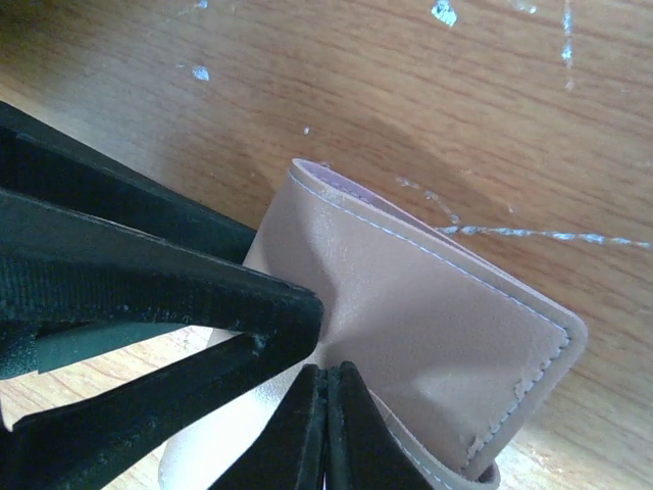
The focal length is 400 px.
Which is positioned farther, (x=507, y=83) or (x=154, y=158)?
(x=154, y=158)

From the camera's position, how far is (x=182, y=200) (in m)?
0.10

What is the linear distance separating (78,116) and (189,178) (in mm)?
50

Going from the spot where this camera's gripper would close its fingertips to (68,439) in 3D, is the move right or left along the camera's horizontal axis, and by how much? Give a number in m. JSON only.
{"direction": "left", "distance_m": 0.049}

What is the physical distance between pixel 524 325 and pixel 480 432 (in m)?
0.03

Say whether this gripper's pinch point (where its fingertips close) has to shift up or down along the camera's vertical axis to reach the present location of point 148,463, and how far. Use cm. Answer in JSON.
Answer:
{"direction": "down", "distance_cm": 5.2}

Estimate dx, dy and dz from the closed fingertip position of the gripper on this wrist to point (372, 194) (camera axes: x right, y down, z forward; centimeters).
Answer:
(1.0, -4.5, 0.6)

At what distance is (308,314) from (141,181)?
0.166 feet

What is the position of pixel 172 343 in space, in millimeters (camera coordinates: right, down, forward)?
(-53, 34, 137)

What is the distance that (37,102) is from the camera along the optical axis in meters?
0.14

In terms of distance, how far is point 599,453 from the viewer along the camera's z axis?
94 millimetres

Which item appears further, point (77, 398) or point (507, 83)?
point (77, 398)

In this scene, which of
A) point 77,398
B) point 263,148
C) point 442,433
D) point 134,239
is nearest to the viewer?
point 134,239

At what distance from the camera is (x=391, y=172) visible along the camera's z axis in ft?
0.33

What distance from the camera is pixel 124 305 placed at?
0.199 ft

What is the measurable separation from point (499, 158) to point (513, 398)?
53 mm

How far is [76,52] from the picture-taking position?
131 mm

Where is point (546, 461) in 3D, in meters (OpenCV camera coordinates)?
(0.055, 0.055, 0.099)

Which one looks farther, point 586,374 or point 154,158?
point 154,158

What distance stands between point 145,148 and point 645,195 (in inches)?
5.27

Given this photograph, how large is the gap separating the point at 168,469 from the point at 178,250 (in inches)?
3.75

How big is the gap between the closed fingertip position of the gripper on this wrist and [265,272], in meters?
0.03

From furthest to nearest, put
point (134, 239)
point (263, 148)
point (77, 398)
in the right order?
point (77, 398)
point (263, 148)
point (134, 239)

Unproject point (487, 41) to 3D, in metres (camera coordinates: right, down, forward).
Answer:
(0.036, -0.045, 0.088)

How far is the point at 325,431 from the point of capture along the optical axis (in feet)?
0.22

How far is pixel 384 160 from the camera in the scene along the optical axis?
0.331 ft

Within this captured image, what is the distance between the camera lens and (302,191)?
0.09 metres
